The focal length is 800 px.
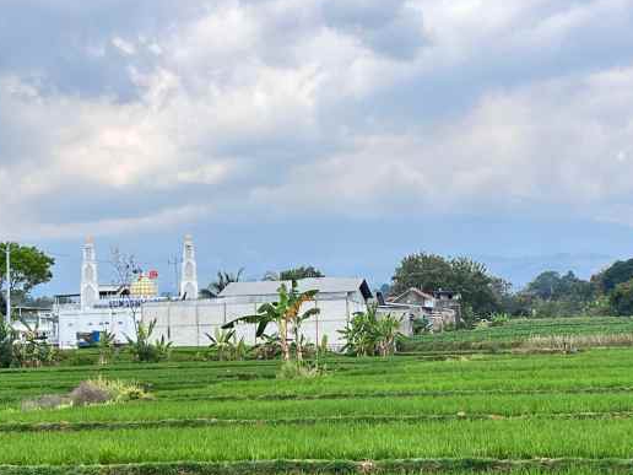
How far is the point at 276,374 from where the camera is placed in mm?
27671

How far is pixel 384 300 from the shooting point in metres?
76.9

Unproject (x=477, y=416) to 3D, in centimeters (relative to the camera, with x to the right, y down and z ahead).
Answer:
(271, 301, 1326)

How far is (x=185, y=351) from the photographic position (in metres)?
42.9

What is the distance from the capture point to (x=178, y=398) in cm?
2021

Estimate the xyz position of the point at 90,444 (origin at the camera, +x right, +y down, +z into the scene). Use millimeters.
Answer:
(-2902, 2668, 10372)

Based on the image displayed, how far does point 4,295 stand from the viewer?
65947 mm

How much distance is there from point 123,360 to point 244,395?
855 inches

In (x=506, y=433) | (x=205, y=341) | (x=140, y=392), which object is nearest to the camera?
(x=506, y=433)

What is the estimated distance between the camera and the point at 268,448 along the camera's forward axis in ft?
31.2

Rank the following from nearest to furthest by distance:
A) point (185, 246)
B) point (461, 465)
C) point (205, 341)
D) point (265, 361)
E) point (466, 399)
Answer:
point (461, 465) → point (466, 399) → point (265, 361) → point (205, 341) → point (185, 246)

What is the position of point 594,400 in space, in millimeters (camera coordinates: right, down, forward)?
(5206, 3060, 14683)

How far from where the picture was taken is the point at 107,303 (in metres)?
55.2

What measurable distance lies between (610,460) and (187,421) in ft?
26.8

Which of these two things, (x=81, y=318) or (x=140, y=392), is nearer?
(x=140, y=392)

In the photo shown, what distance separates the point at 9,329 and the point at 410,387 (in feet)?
79.9

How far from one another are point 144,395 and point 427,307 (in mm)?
54577

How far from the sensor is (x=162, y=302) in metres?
48.2

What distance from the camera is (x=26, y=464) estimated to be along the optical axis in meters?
9.32

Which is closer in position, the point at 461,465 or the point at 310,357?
the point at 461,465

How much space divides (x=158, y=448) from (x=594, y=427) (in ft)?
19.0

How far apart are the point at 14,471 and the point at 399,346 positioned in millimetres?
37368

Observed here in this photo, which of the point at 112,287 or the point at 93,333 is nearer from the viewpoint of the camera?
the point at 93,333
